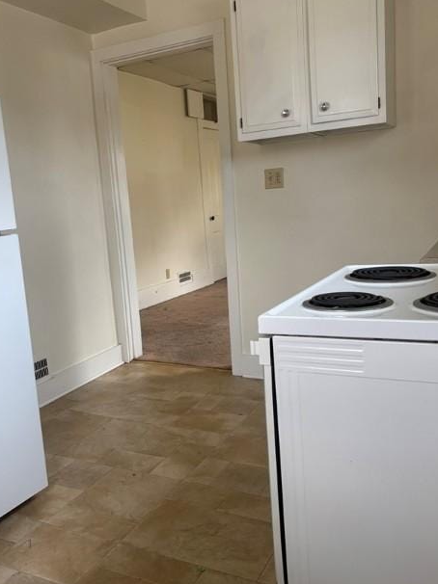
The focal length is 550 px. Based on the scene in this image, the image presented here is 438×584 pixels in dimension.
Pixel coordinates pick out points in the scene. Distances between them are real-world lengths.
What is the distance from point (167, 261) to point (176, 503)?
4.42 metres

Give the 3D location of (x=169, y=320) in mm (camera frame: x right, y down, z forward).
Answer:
(-480, 274, 5286)

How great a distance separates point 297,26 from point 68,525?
2.44 metres

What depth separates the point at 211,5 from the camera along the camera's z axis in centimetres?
321

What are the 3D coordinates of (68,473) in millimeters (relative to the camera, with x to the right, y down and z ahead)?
(-671, 808, 2433)

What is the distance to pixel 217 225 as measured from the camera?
7.47 m

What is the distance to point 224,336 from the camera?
454cm

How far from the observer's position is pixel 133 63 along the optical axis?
359 cm

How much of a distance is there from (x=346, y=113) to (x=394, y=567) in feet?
7.05

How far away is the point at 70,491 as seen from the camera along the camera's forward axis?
2.29 m

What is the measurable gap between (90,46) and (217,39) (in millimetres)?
955

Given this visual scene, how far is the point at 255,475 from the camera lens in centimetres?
231

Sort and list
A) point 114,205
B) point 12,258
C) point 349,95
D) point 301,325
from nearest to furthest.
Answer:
point 301,325 < point 12,258 < point 349,95 < point 114,205

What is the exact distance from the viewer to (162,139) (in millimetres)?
6191

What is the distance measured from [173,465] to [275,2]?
227cm

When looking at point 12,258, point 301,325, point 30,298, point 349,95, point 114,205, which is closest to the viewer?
point 301,325

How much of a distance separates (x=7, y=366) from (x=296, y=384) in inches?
53.1

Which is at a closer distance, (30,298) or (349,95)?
(349,95)

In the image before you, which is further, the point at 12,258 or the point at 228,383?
the point at 228,383

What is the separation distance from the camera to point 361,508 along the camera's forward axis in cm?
103

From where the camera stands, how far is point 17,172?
10.1 ft

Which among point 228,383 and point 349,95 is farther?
point 228,383

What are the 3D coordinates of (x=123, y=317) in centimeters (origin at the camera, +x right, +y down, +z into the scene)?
(-68, 18, 390)
